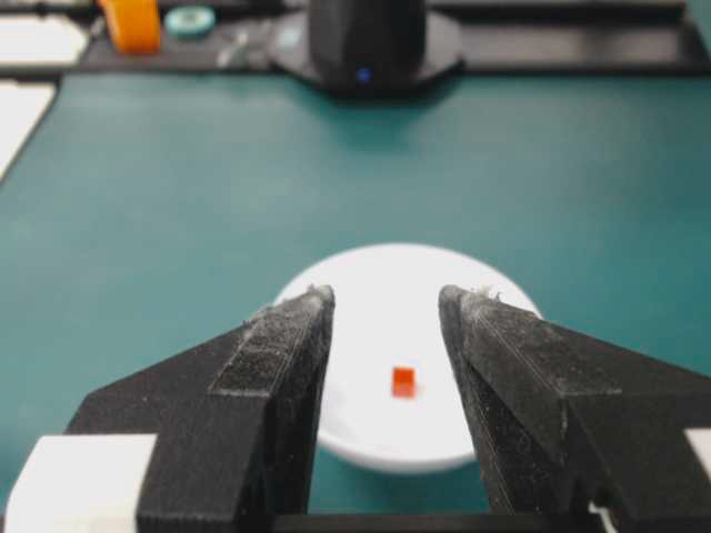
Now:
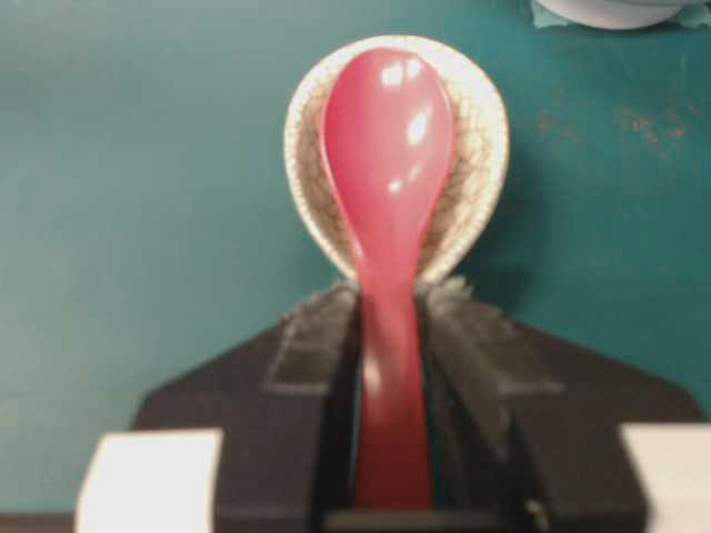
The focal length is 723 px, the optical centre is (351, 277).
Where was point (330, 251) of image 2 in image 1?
out of view
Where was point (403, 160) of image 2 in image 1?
out of view
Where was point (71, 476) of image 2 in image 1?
out of view
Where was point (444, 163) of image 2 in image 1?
out of view
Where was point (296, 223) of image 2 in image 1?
out of view
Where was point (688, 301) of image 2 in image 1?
out of view
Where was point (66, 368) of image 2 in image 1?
out of view
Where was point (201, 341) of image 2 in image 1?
out of view
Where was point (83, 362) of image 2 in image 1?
out of view
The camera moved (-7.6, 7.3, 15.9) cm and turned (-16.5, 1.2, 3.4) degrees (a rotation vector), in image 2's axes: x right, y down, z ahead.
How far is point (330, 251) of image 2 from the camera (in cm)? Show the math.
In image 1: out of view, so can't triangulate
Depth ≈ 18.2 cm
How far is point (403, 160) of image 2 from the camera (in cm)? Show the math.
In image 1: out of view, so can't triangulate
Depth ≈ 18.8 cm
